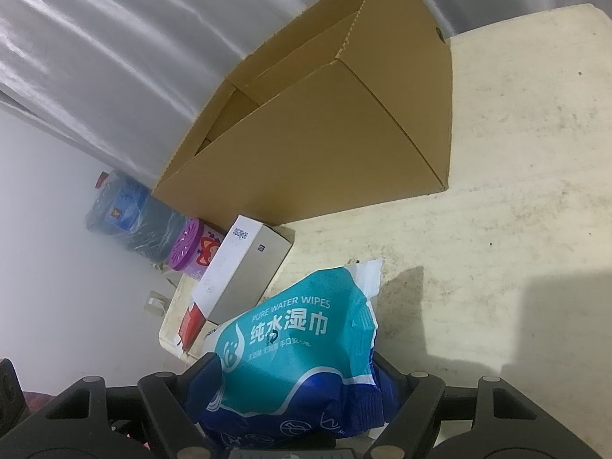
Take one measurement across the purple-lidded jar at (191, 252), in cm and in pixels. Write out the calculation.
True size ~ 5.9 cm
Edges: (181, 271), (207, 226)
Apparent size = sqrt((207 - 181)**2 + (271 - 226)**2) = 52 px
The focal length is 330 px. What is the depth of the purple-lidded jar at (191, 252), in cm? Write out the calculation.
Depth = focal length * true size / apparent size = 330 * 5.9 / 52 = 37.4 cm
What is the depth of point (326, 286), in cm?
13.2
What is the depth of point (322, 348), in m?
0.12
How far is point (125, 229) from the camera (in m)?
1.06
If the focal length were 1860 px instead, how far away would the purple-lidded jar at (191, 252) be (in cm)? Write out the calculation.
Depth = focal length * true size / apparent size = 1860 * 5.9 / 52 = 211.0 cm
